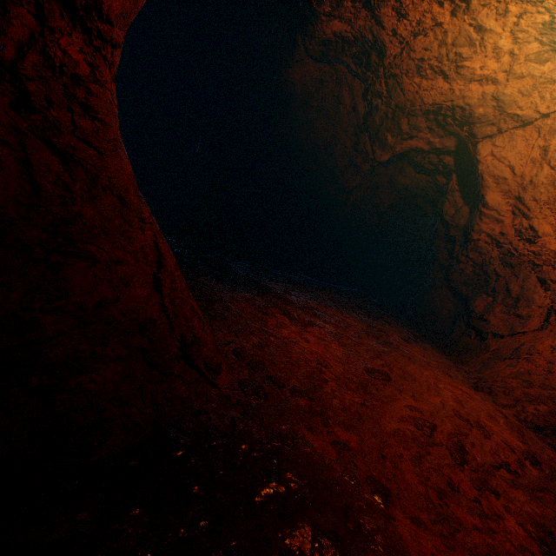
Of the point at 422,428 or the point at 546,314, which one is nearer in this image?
the point at 422,428

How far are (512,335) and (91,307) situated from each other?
5209mm

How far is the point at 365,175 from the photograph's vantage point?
6.65m

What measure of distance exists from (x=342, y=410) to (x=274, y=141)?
6.30 metres

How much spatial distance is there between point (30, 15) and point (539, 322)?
5.65m

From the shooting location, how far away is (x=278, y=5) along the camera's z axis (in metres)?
5.16

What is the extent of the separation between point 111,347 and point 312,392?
137 cm

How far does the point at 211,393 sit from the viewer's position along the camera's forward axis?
59.6 inches

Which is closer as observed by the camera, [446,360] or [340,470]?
[340,470]

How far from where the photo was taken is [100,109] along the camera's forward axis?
1.46 m

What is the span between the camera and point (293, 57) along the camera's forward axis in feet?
17.8

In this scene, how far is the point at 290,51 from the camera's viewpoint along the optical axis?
5406 millimetres

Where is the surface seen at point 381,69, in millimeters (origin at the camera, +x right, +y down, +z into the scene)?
(1907, -3821, 5105)

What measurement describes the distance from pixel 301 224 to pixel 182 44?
4.69m

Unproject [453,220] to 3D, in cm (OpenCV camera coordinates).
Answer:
(388, -127, 613)

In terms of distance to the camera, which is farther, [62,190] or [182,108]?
[182,108]

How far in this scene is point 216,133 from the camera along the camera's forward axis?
6.46 m

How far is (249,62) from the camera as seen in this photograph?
606 centimetres

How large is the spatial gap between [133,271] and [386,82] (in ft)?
19.7

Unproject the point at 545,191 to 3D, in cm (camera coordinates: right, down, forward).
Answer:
(423, -137, 441)

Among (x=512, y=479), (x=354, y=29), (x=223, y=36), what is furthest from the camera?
(x=223, y=36)

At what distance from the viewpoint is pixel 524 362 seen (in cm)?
331

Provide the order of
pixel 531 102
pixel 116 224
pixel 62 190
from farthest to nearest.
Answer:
pixel 531 102
pixel 116 224
pixel 62 190
